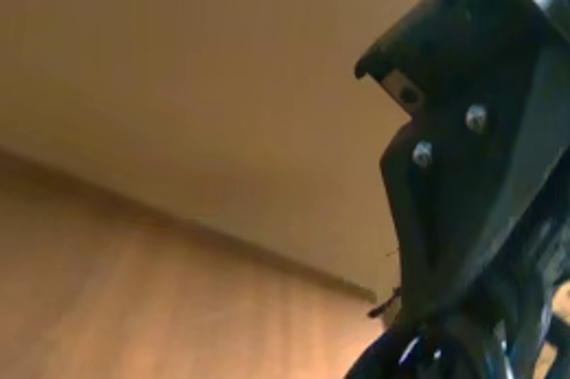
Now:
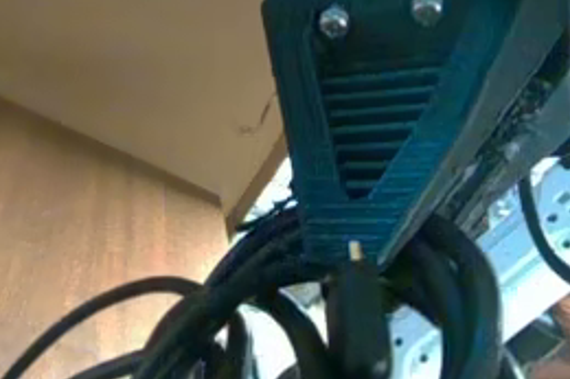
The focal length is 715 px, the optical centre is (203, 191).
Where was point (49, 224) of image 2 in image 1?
[213, 329]
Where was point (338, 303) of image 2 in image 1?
moved
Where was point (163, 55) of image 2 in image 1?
[309, 162]
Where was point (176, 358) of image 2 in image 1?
moved
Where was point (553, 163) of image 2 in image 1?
out of view
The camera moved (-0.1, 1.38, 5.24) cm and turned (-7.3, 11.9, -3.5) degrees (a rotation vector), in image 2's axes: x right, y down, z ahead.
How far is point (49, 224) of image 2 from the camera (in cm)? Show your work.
Same point in image 1: (213, 329)
Lens distortion: small
With the camera's turn undone = (213, 329) rotated by (7.3, -11.9, 3.5) degrees = (58, 234)
Disparity in y = 234 - 224 = 10 px
Pixels from centre = 234 - 191 = 43 px
Depth = (focal length * move down - pixels from centre * move ahead) / disparity = (715 * 1.38 - 43 * 5.24) / 10 = (986.7 - 225.32) / 10 = 761.38 / 10 = 76.1 cm
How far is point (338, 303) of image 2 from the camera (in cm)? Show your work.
Same point in image 1: it moved, so can't triangulate
Depth ~ 12.7 cm
